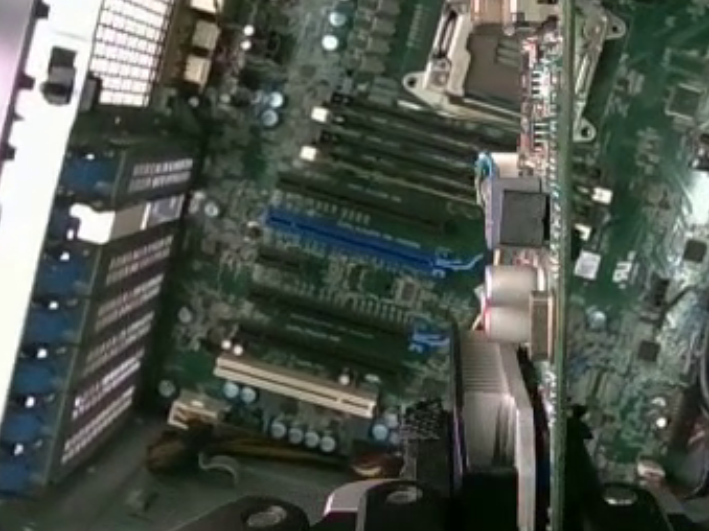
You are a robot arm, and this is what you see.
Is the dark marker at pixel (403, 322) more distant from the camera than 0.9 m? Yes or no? I don't see any dark marker in this image.
